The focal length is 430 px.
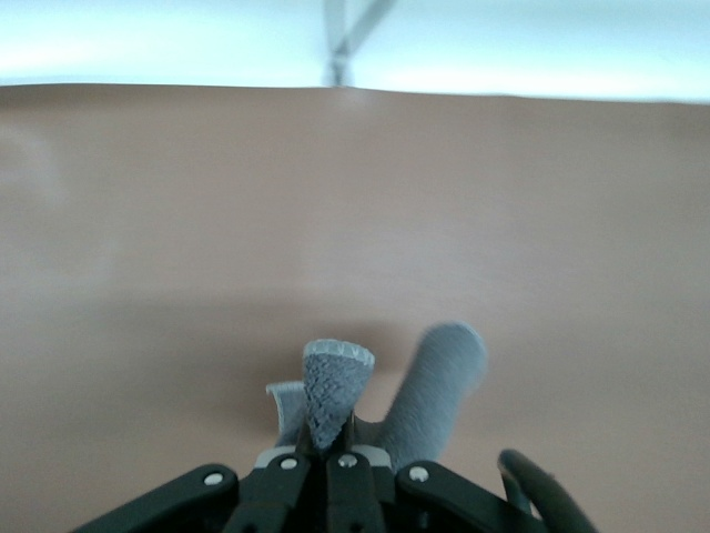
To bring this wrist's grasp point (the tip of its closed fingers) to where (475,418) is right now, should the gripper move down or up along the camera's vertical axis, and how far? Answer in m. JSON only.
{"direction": "down", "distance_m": 0.105}

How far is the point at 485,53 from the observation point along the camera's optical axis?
496 mm

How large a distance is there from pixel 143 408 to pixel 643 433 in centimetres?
55.3

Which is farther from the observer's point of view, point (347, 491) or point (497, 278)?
point (497, 278)

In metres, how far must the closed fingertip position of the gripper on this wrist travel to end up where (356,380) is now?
0.027

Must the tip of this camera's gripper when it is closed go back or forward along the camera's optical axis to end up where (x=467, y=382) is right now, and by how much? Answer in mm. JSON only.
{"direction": "forward", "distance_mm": 43}

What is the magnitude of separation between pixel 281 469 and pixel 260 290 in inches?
14.56

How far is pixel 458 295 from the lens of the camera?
47.8 centimetres

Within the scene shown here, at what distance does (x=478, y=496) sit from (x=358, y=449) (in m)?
0.041

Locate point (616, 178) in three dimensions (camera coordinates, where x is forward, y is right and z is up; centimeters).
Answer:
(49.4, 30.0, 10.4)

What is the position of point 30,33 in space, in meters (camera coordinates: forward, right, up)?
(0.482, -0.369, 0.264)

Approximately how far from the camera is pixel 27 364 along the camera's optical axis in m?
0.460

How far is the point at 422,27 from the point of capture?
496 mm

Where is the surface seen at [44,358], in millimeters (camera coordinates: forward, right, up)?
(461, -340, -97)

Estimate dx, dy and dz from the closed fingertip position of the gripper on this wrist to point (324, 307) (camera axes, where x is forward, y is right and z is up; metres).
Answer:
(0.310, -0.026, 0.017)

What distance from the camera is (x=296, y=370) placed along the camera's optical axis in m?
0.468

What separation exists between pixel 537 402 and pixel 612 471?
114mm

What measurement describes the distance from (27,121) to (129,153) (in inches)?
4.73

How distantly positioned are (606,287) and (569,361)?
95mm

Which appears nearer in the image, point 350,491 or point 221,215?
point 350,491

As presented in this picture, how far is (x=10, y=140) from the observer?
1.559ft

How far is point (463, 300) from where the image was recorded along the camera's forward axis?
47.8cm

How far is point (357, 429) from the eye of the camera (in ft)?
0.549

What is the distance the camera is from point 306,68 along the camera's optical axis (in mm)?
490
